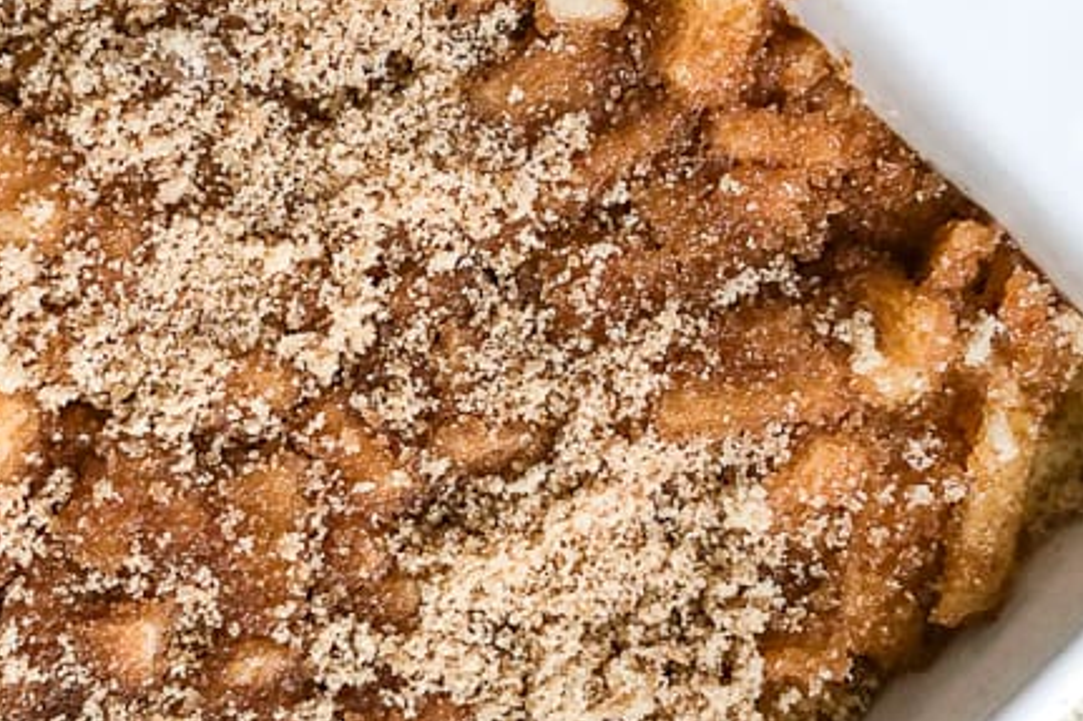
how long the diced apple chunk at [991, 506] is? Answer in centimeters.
4.1 cm
